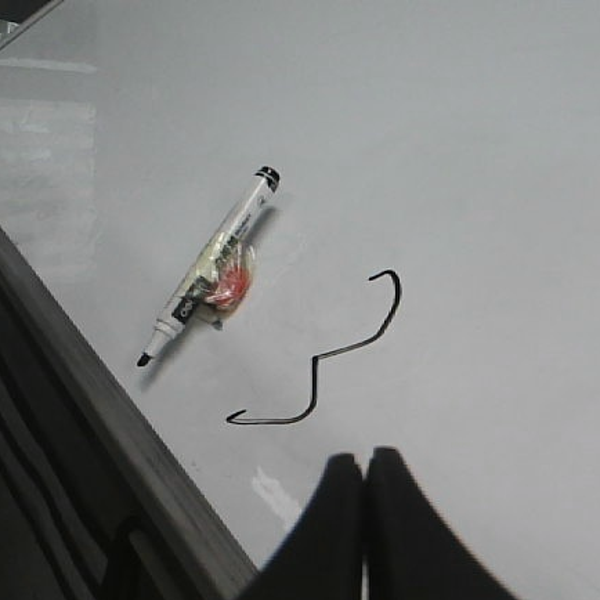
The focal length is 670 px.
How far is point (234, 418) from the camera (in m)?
0.342
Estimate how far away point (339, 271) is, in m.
0.372
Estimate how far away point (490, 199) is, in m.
0.360
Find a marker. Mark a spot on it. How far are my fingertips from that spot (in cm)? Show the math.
Where the fingertips would meet: at (371, 501), depth ≈ 11.7 cm
Marker: at (201, 279), depth ≈ 37.8 cm
Ahead = object depth − fingertip depth = 37.8 − 11.7 = 26.1 cm
Right of the fingertips ≈ -9.4 cm
Down from the fingertips ≈ -5.3 cm
Total distance = √(ahead² + right² + down²) = √(26.1² + (-9.4)² + (-5.3)²) = 28.2 cm
